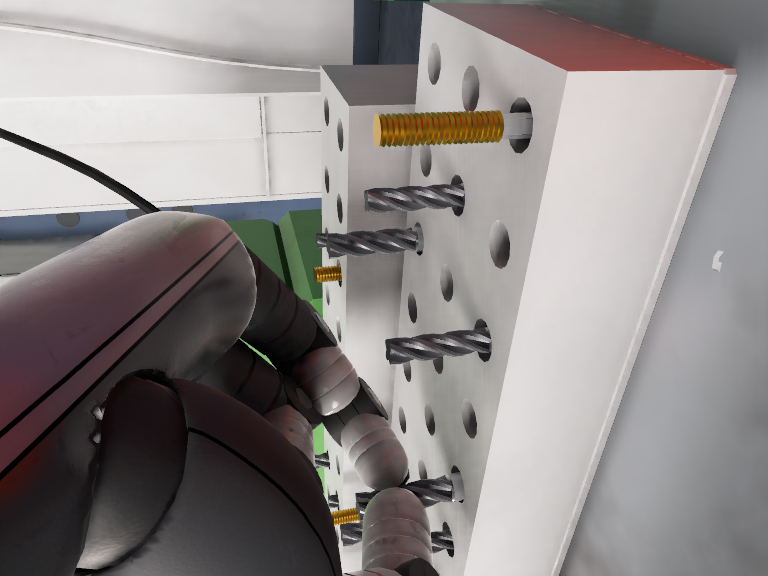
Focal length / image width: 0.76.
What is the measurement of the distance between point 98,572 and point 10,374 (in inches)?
1.42

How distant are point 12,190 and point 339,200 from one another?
5.780ft

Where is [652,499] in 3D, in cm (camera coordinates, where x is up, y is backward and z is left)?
(-6.5, -18.3, -8.3)

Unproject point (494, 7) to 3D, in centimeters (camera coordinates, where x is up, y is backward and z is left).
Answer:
(9.8, -20.6, -3.8)

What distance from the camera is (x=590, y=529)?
0.720 ft

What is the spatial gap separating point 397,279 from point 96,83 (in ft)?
2.860

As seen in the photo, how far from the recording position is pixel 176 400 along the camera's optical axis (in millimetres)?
106

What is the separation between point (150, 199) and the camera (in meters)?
1.793

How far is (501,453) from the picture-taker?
0.191 m

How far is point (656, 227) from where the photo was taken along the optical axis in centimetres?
15.6

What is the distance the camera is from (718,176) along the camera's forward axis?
0.480 feet

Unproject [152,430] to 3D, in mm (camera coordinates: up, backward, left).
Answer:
(-23, -96, 38)

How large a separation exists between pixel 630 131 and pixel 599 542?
15.1 cm

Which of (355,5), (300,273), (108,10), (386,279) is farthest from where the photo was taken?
(108,10)

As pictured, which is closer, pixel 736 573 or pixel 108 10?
pixel 736 573

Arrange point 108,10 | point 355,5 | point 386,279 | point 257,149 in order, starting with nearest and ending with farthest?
point 386,279 → point 355,5 → point 108,10 → point 257,149

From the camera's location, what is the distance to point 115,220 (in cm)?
205.5

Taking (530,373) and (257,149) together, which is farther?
(257,149)

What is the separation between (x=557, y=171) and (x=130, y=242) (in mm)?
98

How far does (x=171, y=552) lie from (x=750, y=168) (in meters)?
0.144

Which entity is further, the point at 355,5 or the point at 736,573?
the point at 355,5

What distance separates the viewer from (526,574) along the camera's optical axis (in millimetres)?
238

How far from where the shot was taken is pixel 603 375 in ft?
0.600
